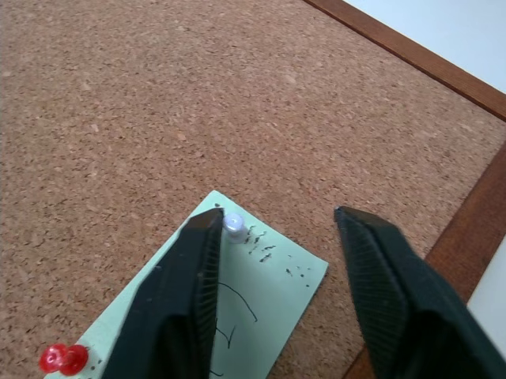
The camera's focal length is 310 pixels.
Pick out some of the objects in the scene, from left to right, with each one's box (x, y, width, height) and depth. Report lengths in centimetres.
1. cork board: [0, 0, 506, 378], 13.1 cm
2. red push pin: [39, 343, 50, 33], 8.2 cm
3. light green paper note: [75, 191, 253, 188], 10.3 cm
4. white push pin: [224, 213, 23, 31], 10.7 cm

